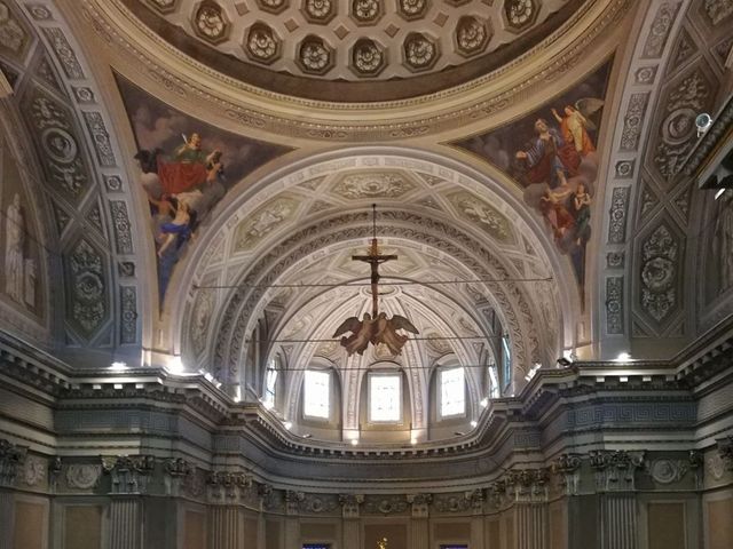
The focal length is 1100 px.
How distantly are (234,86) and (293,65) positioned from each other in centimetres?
147

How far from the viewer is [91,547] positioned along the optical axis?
21.7 metres

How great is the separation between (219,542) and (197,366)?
441cm

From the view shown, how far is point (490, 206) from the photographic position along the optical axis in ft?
81.4

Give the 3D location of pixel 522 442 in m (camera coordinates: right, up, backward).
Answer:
(3.87, -4.16, -27.16)

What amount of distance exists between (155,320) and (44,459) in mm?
3632

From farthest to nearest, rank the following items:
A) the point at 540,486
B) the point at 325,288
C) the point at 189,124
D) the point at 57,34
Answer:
1. the point at 325,288
2. the point at 540,486
3. the point at 189,124
4. the point at 57,34

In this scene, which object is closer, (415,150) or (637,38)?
(637,38)

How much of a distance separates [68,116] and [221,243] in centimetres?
543

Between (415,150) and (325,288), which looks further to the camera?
(325,288)

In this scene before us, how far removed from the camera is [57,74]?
19547 millimetres

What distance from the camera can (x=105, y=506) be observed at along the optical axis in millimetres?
21953

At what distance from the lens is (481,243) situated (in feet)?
88.6

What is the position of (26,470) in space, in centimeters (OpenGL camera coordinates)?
(-639, -370, -2062)

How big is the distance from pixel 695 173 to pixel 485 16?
11.6 meters

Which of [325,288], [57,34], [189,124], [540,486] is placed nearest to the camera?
[57,34]

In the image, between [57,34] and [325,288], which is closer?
[57,34]

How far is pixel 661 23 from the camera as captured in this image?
18.2 metres

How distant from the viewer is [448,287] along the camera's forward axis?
106ft

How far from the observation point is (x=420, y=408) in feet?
129

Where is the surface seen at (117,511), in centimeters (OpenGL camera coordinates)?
(-495, -473, -2180)

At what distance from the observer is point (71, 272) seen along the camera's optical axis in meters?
22.7

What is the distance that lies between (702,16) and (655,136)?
10.0 feet
